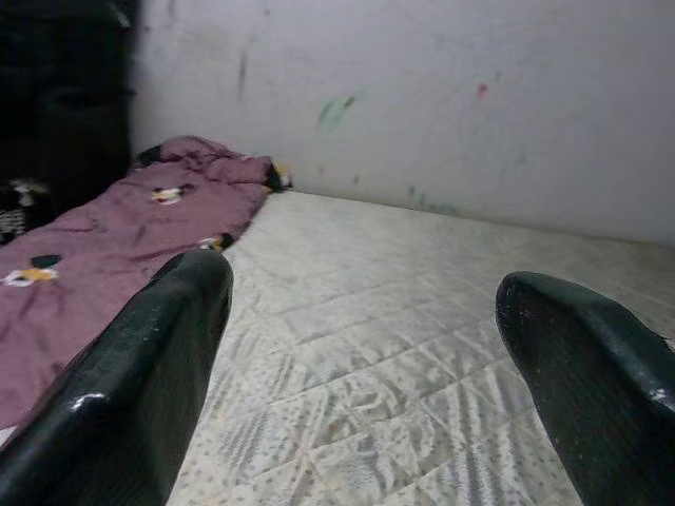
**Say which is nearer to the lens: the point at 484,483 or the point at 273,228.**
The point at 484,483 is nearer.

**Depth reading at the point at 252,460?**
Close to 53.2 centimetres.

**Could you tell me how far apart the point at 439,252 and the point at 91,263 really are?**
About 81.4 centimetres.

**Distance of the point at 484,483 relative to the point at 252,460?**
Roughly 29.1 centimetres.

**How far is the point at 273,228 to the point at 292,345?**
They're about 50.4 centimetres apart.

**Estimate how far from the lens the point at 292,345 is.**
Looks like 73.8 centimetres.

